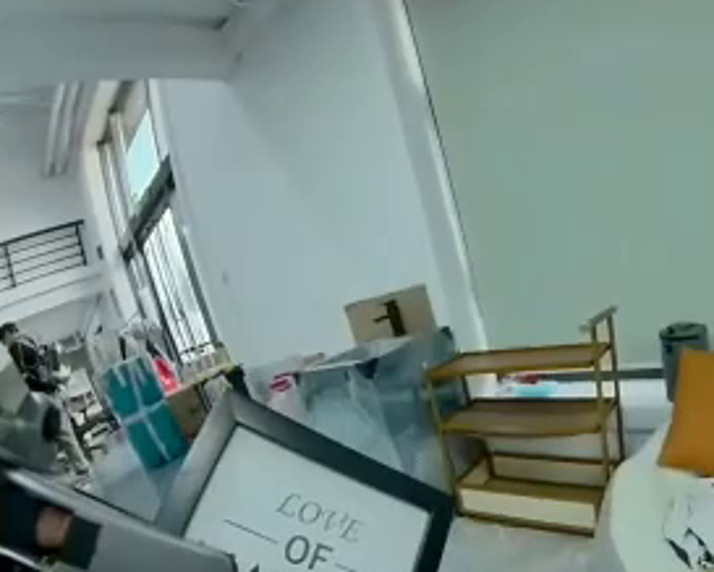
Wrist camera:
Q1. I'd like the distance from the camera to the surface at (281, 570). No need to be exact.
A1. The surface at (281, 570) sits 17 centimetres from the camera.

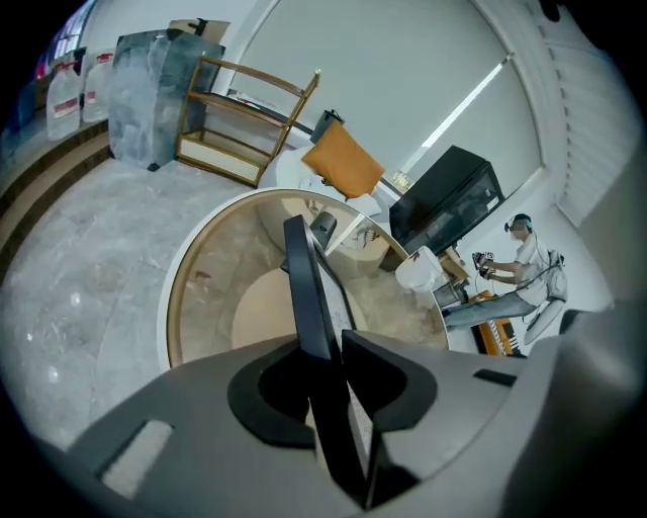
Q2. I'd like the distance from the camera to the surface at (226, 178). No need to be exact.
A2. The surface at (226, 178) sits 83 centimetres from the camera.

